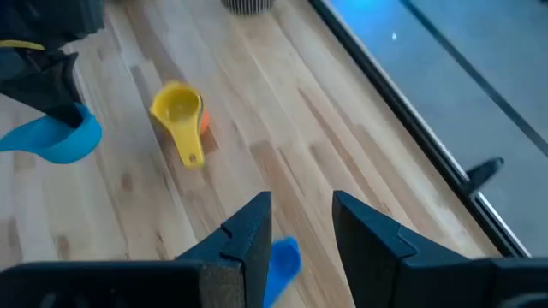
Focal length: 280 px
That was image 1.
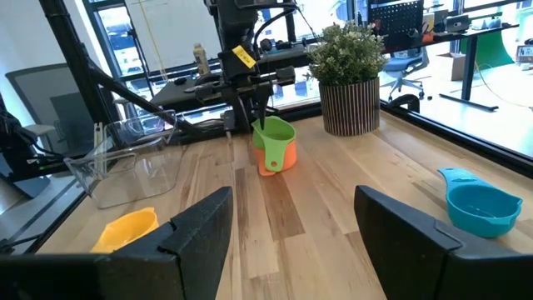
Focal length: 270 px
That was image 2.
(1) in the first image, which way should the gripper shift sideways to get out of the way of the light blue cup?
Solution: right
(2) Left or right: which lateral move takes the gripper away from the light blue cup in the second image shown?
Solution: left
